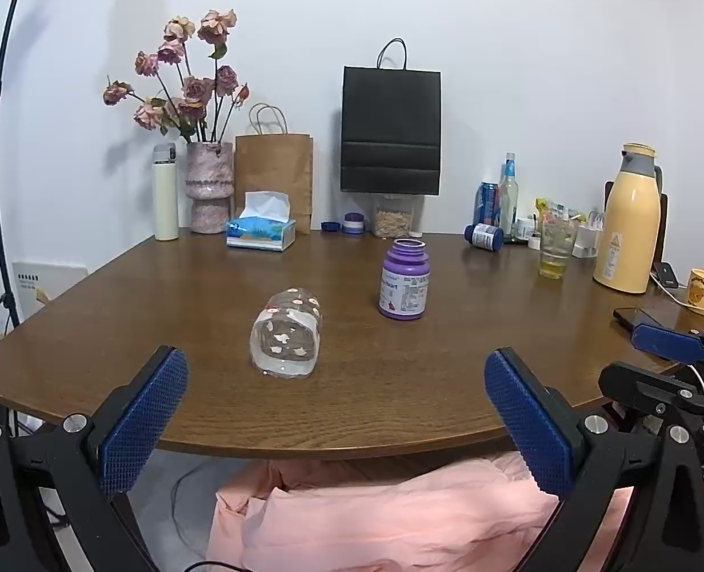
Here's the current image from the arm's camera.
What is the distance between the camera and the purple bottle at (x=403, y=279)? 449 millimetres
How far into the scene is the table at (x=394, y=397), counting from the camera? 316 millimetres
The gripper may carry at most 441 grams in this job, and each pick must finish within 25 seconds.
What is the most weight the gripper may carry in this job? The gripper may carry at most 441 grams.
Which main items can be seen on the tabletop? There are flowers in a vase, paper bags, a tissue pack, a purple bottle, a clear glass container, a yellow jug, and assorted bottles and cups.
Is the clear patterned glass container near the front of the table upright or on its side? On its side
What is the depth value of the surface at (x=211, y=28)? 518 millimetres
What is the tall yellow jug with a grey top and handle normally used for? Keeping and pouring hot drinks
